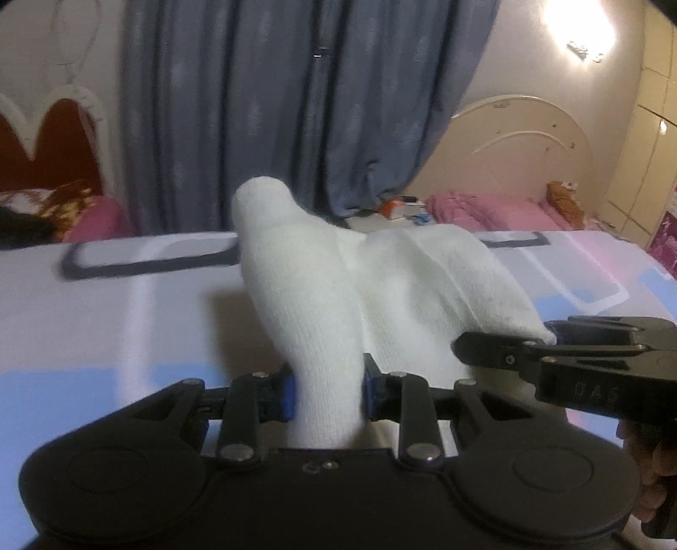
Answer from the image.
I wonder if the surface at (245, 65) is further away from the camera than the surface at (124, 287).
[1] Yes
[2] No
=> [1]
How distant is the surface at (563, 136) from the surface at (398, 216)?
[1] 1.24 m
[2] 2.50 m
=> [1]
Which is the more distant of the surface at (262, 148) and the surface at (427, 183)?
[1] the surface at (262, 148)
[2] the surface at (427, 183)
=> [2]
What is the direct line distance between the surface at (480, 183) and the surface at (262, 148)?
[1] 0.12 m
[2] 1.08 m
[3] 0.51 m
[4] 0.24 m
=> [2]
Is the camera more than 2.5 m away from the surface at (480, 183)?
[1] Yes
[2] No
=> [2]
